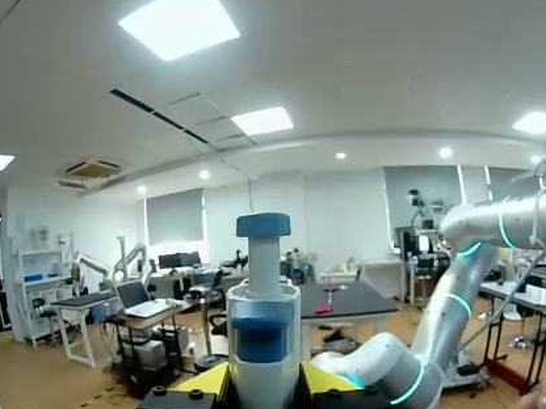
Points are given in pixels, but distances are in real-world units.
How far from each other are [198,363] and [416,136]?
368.7 centimetres

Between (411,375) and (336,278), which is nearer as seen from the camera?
(411,375)

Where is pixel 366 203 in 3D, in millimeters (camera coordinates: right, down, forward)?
(1724, -56, 4966)

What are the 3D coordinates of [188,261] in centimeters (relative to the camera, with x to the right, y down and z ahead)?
(-173.3, 113.3, 543.6)

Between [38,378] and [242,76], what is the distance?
366.5 centimetres

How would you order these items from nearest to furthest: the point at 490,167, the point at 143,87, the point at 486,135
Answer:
1. the point at 143,87
2. the point at 486,135
3. the point at 490,167

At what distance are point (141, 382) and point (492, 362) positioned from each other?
10.655 ft

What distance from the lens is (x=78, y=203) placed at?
175.80 inches

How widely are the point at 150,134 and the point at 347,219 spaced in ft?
11.768

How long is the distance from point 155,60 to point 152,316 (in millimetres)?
1969

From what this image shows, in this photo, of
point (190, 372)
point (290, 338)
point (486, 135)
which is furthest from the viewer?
point (486, 135)

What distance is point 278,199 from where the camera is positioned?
528.1 centimetres

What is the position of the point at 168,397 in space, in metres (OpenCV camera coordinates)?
(-0.031, 0.056, 0.063)

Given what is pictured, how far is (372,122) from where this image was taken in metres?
3.292

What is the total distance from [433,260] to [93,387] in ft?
16.497

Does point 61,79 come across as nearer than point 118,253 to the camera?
Yes

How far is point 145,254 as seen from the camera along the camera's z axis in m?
3.218

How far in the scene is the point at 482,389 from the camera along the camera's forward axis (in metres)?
1.332

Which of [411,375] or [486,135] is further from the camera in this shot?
[486,135]

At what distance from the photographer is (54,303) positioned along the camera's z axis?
243.8 cm

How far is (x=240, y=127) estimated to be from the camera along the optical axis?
320.1cm

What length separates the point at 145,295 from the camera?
2261 millimetres

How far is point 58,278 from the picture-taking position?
349.4 cm
